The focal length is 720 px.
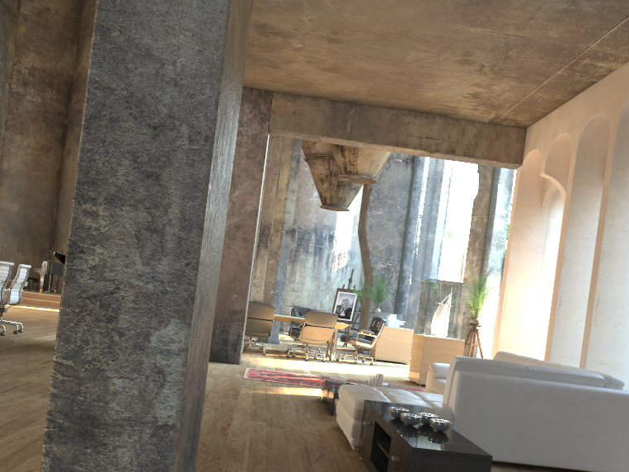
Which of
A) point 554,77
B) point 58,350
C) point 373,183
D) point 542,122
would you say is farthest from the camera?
point 373,183

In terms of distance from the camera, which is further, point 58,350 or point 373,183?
point 373,183

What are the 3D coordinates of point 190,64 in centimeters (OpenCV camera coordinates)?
(-42, -58, 255)

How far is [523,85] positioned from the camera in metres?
8.84

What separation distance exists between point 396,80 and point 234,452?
613 centimetres

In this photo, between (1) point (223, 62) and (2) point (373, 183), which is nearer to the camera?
(1) point (223, 62)

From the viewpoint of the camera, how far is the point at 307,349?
12.6 meters

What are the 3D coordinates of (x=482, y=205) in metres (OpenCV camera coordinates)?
(3.42, -0.61, 14.88)

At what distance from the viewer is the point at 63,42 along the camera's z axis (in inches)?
986

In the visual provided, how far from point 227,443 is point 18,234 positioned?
21.3 meters

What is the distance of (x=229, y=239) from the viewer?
33.4 ft

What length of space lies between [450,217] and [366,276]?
78.3ft

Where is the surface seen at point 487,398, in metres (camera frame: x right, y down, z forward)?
(1.18, 1.11, 4.85)

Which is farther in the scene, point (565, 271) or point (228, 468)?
point (565, 271)

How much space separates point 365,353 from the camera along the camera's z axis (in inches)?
653

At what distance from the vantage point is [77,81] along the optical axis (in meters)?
24.8

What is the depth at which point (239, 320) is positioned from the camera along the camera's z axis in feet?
33.1

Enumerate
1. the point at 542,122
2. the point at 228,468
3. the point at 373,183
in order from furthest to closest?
1. the point at 373,183
2. the point at 542,122
3. the point at 228,468

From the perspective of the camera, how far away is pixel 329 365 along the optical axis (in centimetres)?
1182

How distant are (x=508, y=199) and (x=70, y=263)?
948 inches

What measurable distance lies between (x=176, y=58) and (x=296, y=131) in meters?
7.88

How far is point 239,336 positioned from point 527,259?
4.28 metres

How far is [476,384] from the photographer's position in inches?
191
